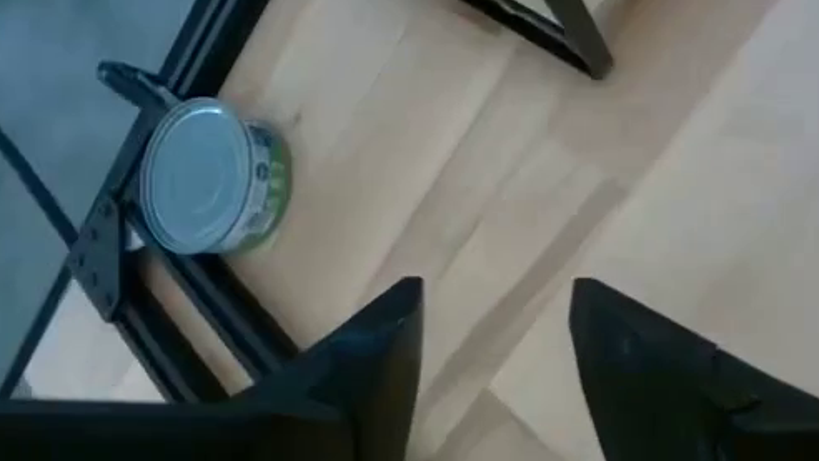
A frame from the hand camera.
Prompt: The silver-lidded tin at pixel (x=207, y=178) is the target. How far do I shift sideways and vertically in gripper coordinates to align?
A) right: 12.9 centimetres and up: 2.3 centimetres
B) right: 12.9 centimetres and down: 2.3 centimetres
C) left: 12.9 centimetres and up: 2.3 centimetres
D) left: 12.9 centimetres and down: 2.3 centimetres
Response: D

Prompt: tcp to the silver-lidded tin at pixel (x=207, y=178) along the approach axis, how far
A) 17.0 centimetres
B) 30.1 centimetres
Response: A

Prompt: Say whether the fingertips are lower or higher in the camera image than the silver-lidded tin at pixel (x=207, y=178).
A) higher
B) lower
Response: B

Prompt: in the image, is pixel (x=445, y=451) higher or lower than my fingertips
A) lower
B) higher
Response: A

